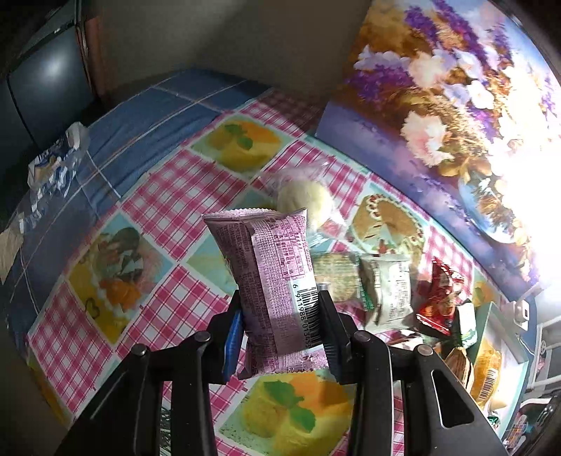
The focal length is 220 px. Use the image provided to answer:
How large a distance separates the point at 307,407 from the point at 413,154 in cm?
34.0

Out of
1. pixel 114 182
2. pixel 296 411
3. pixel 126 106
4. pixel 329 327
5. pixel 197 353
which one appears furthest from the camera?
pixel 126 106

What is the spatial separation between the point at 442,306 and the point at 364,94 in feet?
0.960

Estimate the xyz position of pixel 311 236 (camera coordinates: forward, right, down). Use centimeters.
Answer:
(21.5, 3.1, -0.5)

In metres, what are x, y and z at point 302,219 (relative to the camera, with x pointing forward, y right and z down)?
(0.117, 0.012, -0.012)

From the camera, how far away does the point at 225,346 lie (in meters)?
0.073

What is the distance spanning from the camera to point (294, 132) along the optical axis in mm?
316

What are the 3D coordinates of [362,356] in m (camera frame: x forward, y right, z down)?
(0.067, 0.030, 0.042)

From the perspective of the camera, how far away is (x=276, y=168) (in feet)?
0.898

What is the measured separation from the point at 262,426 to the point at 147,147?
39.1 centimetres

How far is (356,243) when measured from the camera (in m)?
0.242

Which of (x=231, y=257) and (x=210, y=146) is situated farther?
(x=210, y=146)

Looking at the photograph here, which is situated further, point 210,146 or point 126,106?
point 126,106

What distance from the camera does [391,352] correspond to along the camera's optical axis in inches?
2.71

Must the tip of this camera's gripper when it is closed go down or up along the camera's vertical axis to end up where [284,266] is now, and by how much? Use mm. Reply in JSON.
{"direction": "up", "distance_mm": 22}

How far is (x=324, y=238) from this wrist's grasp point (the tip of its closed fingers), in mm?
124

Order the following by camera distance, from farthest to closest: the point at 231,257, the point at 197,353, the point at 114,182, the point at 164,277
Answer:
the point at 114,182, the point at 164,277, the point at 231,257, the point at 197,353

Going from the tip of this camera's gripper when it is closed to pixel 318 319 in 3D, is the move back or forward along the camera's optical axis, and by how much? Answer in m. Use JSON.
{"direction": "back", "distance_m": 0.027}

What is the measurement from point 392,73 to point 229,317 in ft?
1.075

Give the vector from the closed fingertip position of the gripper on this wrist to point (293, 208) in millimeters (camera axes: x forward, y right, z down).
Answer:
(79, 14, -66)

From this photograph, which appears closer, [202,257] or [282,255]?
[282,255]

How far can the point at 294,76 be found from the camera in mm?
349

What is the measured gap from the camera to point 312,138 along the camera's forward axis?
315 mm

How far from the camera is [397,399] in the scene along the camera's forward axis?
161 mm

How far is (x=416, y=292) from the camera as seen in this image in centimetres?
22.5

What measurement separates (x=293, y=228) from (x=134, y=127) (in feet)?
1.249

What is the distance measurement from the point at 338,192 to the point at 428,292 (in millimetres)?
182
